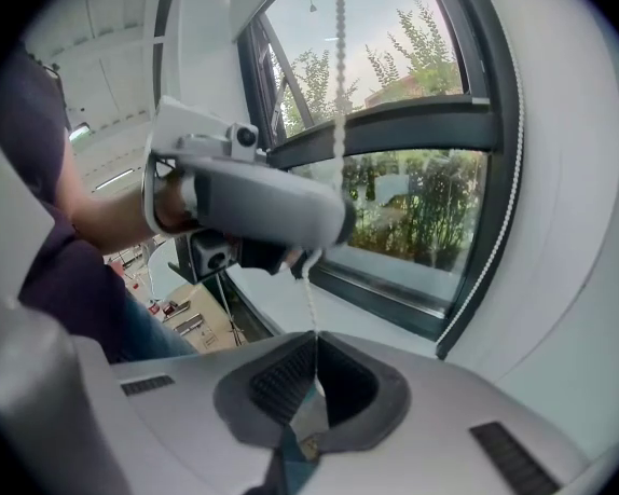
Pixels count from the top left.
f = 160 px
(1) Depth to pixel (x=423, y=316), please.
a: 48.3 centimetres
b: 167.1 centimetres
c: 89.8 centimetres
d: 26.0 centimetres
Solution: a
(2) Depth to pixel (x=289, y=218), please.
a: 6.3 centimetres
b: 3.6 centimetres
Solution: a
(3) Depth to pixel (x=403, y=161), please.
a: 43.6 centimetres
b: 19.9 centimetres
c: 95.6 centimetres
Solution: a
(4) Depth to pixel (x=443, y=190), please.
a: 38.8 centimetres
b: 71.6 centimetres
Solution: a
